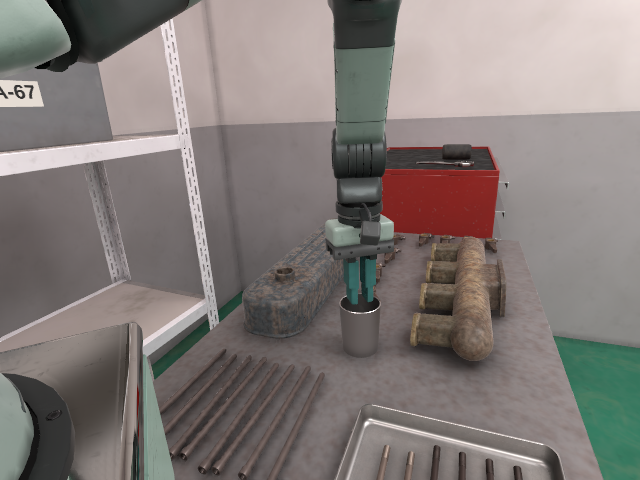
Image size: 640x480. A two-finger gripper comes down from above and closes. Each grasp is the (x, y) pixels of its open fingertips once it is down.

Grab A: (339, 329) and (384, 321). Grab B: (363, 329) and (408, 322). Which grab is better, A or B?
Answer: A

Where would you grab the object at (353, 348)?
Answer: [[336, 325], [384, 325]]

